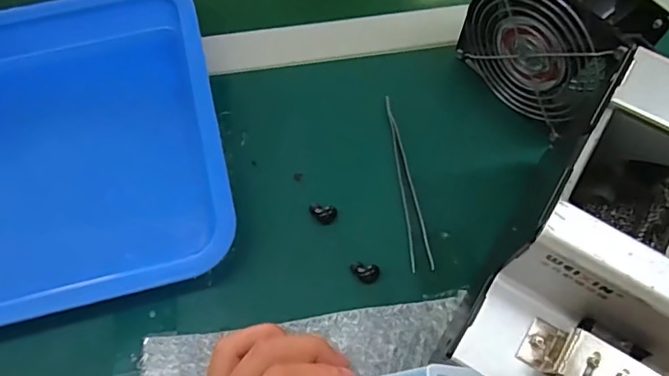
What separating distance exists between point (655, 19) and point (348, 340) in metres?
0.279

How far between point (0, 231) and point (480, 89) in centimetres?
46.1

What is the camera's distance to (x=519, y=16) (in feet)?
1.164

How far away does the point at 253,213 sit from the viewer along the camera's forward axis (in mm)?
382

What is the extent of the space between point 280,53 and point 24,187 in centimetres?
27.9

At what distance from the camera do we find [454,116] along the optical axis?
16.71 inches

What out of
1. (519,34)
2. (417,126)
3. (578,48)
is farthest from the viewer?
(417,126)

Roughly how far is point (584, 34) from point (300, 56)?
0.228 meters

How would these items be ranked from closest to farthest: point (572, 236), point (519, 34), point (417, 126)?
point (572, 236) < point (519, 34) < point (417, 126)

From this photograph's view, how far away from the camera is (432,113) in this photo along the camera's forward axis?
430 millimetres

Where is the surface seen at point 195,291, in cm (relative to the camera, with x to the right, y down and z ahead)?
(-9.9, 7.4, 36.3)

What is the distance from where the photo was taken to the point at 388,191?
1.269 feet

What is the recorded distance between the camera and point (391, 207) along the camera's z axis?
15.01 inches

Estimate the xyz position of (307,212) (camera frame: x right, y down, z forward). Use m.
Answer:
(-0.020, 0.018, 0.384)

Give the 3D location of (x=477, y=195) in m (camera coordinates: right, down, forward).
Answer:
(0.110, 0.006, 0.390)

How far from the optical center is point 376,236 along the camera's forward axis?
1.225 feet

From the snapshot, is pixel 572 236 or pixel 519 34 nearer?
pixel 572 236

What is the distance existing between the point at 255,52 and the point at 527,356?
0.323 meters

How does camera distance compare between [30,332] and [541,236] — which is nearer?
[541,236]

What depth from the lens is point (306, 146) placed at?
0.415 metres

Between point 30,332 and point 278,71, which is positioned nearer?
point 30,332

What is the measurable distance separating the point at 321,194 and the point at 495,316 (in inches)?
6.43

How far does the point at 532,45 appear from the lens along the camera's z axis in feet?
1.184
